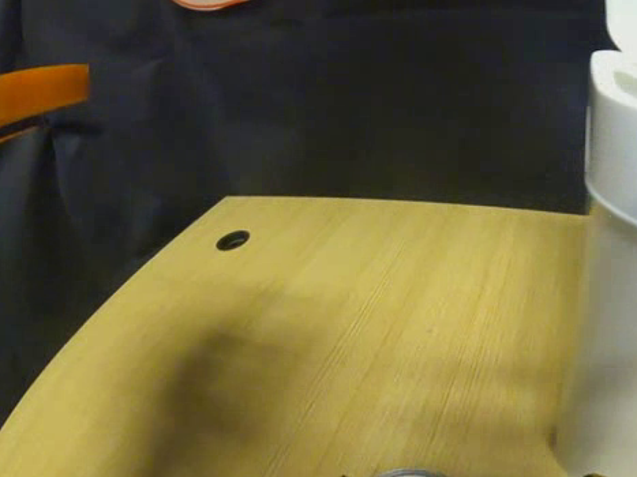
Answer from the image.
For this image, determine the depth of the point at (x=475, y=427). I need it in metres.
0.283 metres, roughly.

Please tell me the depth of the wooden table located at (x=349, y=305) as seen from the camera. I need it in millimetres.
454 millimetres or so.

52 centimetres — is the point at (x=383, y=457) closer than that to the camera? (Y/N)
Y

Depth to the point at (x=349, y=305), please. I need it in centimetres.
The point at (x=349, y=305) sits about 45.4 centimetres away.

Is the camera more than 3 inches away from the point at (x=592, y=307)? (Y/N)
Y

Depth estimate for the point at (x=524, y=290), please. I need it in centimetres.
39.1 centimetres.

